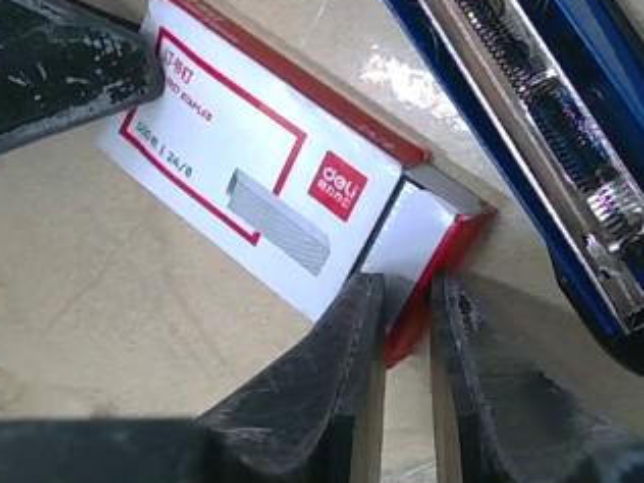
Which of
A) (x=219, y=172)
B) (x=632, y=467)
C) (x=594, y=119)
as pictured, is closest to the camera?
(x=632, y=467)

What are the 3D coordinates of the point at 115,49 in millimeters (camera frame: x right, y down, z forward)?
(-39, -37, 156)

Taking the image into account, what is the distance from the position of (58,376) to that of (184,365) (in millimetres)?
47

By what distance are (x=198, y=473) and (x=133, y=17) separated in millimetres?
159

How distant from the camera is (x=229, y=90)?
0.523 feet

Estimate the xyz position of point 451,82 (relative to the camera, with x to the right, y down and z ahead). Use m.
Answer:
(0.019, -0.024, 0.118)

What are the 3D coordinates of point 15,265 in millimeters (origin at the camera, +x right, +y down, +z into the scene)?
(-82, 6, 226)

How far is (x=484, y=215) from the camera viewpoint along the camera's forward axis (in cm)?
14.3

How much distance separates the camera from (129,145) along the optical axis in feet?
0.585

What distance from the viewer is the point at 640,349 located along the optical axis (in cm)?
10.9

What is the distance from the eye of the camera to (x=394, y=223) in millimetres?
146

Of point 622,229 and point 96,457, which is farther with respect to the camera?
point 622,229

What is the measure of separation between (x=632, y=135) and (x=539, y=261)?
0.137 ft

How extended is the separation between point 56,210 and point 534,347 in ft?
0.420

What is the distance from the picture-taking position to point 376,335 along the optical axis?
12.2cm

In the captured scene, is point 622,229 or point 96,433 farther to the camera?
point 622,229

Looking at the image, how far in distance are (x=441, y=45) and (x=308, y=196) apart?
4.7 centimetres

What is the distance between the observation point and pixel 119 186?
0.197 m

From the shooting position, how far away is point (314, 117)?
15.0 cm

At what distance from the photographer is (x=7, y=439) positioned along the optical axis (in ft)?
0.119

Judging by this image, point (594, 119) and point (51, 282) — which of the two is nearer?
point (594, 119)

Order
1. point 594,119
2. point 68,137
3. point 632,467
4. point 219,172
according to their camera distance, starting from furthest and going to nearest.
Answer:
point 68,137, point 219,172, point 594,119, point 632,467

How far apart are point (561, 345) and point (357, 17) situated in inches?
2.85
